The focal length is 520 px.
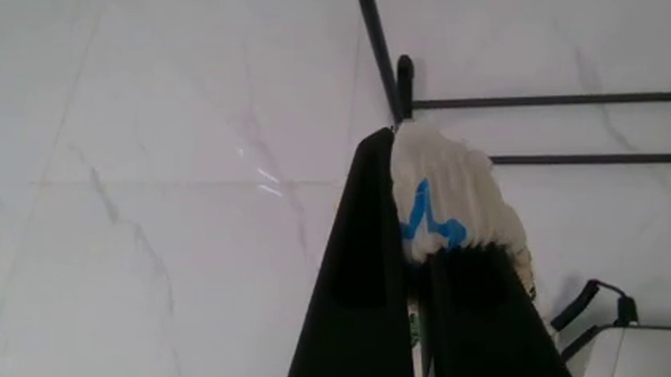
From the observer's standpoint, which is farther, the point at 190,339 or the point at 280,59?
the point at 280,59

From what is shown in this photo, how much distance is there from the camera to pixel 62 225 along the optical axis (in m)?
1.26

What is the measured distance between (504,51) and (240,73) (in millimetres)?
647

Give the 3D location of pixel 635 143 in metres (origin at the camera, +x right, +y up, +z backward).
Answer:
(0.621, 0.092, -1.040)

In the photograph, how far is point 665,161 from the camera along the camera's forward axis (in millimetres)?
1014

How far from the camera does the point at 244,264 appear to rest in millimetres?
1125

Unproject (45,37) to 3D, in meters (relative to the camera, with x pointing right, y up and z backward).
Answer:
(-0.829, 0.434, -1.484)

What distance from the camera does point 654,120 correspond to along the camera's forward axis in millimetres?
1049

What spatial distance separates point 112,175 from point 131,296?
0.31 m

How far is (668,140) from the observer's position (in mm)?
1028

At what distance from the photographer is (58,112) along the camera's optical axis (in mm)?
1385

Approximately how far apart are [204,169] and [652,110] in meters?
1.00

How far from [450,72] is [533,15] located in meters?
0.25

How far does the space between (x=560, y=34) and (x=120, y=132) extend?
3.607 ft

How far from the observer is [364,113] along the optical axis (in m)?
1.20

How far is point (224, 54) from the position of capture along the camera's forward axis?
1333mm

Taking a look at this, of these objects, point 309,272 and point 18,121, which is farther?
point 18,121

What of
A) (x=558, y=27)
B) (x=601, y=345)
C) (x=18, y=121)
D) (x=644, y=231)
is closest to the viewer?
(x=601, y=345)

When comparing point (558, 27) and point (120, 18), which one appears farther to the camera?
point (120, 18)

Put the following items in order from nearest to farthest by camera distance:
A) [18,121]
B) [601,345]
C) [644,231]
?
1. [601,345]
2. [644,231]
3. [18,121]

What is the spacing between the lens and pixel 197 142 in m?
1.26

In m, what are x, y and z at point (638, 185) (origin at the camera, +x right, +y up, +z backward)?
(0.607, 0.006, -1.010)

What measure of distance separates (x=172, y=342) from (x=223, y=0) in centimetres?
88.0
